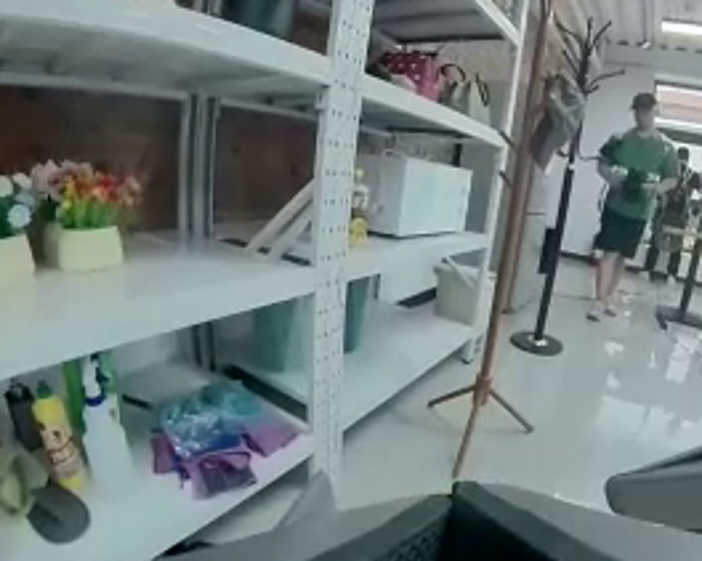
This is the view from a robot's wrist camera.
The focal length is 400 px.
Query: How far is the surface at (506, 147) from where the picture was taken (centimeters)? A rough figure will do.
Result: 151 centimeters
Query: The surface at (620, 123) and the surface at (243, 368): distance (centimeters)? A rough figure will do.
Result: 502 centimeters
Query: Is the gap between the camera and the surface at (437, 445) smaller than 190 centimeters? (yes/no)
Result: Yes
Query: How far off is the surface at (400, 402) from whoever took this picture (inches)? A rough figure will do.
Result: 57 inches
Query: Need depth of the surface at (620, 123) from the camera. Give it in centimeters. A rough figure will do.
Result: 402 centimeters
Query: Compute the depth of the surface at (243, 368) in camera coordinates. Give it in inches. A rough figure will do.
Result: 51 inches
